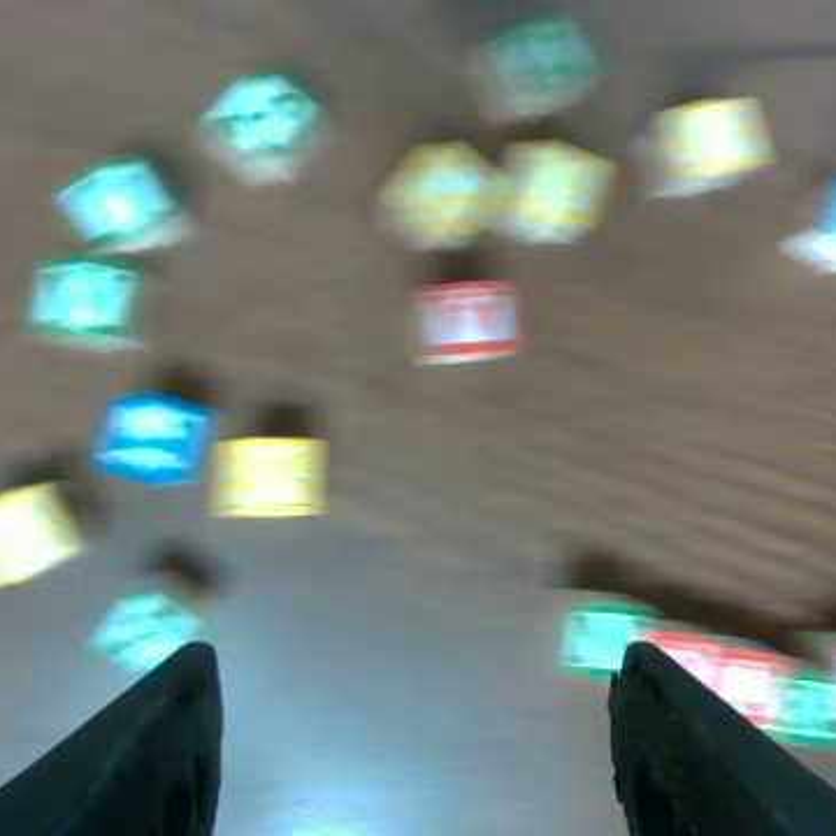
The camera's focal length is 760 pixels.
Moving the green cube at x=121, y=207 only sideways to close the gap with the yellow block at x=268, y=467, does it go right or left?
Right
Which direction, right or left, would a camera pan that heads away from the yellow block at x=268, y=467?
Right
To push the blue cube at x=154, y=437 off the nearer of the photo's left and right edges, which side of it do I poke, left or right?
Right
Viewing this photo on a small screen that starts at the top and scrolls down, which of the green cube at x=121, y=207 or the blue cube at x=154, y=437 comes into view last?
The blue cube
Counting pixel rows from the top of the image, which of the green cube at x=121, y=207 or the blue cube at x=154, y=437 has the higher row index?
The blue cube
